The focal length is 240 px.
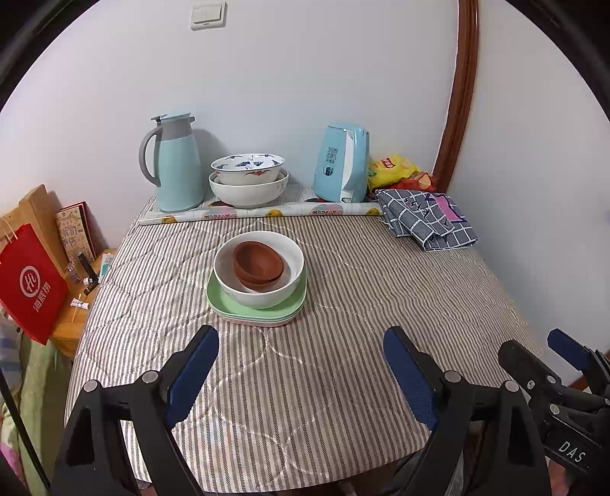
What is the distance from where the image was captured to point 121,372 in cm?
22.5

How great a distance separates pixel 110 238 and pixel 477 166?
1.300 m

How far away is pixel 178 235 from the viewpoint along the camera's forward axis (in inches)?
17.71

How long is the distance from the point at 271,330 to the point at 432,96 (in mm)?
850

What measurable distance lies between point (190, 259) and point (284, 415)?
0.313 metres

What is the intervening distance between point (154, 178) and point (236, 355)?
44.4cm

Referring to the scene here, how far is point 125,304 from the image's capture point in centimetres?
30.9

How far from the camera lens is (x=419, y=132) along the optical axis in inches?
24.81

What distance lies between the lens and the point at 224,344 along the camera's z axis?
288 mm

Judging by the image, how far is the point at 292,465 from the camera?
0.184 m

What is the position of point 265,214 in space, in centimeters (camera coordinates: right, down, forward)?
(-7.8, -11.4, 51.2)

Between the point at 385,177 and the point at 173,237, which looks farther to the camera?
the point at 385,177

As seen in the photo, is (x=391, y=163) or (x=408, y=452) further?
(x=391, y=163)

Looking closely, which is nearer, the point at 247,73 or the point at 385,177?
the point at 247,73

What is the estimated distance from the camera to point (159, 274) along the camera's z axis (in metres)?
0.367

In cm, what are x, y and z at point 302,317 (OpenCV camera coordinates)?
(0.2, 7.6, 33.6)

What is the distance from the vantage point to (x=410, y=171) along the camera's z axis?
59.8cm

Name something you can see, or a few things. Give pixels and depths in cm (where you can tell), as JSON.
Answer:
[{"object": "counter", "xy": [343, 298], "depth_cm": 37.2}, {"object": "white bowl", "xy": [263, 292]}]
